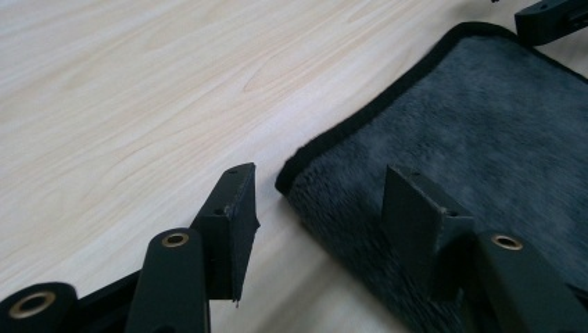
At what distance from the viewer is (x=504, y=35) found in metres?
0.202

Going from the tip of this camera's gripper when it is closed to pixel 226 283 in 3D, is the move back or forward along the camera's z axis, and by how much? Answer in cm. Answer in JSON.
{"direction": "back", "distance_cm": 4.0}

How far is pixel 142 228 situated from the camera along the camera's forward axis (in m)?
0.132

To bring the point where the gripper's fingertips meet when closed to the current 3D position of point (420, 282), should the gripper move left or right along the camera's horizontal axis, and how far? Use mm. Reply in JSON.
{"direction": "right", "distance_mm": 23}

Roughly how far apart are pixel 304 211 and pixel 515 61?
0.177m

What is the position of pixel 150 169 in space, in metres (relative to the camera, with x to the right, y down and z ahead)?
(-0.070, 0.002, 0.147)

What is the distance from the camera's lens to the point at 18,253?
123 millimetres

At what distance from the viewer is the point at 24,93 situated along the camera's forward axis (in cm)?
16.8

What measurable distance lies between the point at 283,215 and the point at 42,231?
0.104m

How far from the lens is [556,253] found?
0.362ft

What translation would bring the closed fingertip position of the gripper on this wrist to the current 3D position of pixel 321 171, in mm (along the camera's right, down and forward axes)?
(2, -5, 15)

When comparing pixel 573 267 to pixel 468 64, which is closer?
pixel 573 267

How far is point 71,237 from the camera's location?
0.128 meters

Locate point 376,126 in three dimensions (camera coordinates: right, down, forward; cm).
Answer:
(4.4, -2.1, 16.1)

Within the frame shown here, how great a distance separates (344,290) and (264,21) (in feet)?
0.603

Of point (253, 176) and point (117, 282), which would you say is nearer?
point (117, 282)

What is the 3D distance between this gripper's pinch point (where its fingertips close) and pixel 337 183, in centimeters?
1.3

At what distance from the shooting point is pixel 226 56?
0.193 metres

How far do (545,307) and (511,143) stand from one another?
0.136 meters

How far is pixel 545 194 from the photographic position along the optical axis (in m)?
0.144

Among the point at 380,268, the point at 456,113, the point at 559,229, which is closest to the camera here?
the point at 380,268

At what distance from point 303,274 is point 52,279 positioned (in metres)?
0.100

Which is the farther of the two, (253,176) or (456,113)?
(456,113)

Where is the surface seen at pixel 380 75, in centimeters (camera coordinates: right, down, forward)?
(5.5, -5.8, 19.1)

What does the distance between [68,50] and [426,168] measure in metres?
0.222

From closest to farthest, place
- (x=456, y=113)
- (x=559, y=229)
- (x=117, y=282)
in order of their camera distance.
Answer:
(x=117, y=282), (x=559, y=229), (x=456, y=113)

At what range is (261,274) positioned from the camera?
12.5 centimetres
